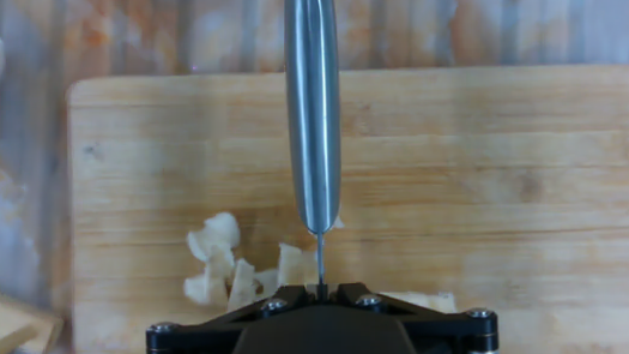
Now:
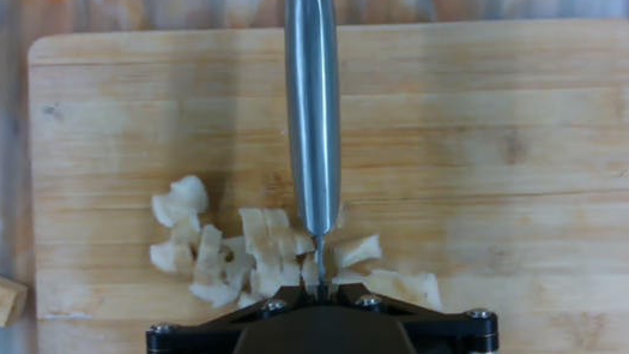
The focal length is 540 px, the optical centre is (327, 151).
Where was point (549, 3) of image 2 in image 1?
[560, 49]
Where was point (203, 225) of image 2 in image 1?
[236, 259]
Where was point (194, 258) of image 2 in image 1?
[228, 291]
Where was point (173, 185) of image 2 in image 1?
[207, 221]
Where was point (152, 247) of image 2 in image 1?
[187, 280]
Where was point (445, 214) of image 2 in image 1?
[464, 249]
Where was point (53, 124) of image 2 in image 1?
[93, 162]
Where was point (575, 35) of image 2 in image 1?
[585, 81]
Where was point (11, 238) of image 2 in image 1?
[49, 270]
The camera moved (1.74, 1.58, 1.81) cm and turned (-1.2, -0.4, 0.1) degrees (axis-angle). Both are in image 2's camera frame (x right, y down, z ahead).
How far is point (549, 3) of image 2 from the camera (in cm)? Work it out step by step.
In image 1: (560, 49)
Lens distortion: small
With the camera's turn undone = (560, 49) rotated by (1.2, 0.4, -0.1) degrees = (565, 36)
Disparity in y = 36 - 3 = 33 px
Pixels from centre = 36 - 151 = -115 px
Depth = (focal length * move down - pixels from centre * move ahead) / disparity = (540 * 1.58 - (-115) * 1.81) / 33 = (853.2 - (-208.15)) / 33 = 1061.35 / 33 = 32.2 cm
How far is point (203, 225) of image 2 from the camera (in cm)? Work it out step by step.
In image 1: (236, 259)
Lens distortion: small
With the camera's turn undone = (236, 259) rotated by (1.2, 0.4, -0.1) degrees = (240, 247)
Disparity in x = 240 - 203 = 37 px
Pixels from centre = 240 - 327 = -87 px
Depth = (focal length * move right - pixels from centre * move ahead) / disparity = (540 * 1.74 - (-87) * 1.81) / 37 = (939.6 - (-157.47)) / 37 = 1097.07 / 37 = 29.7 cm
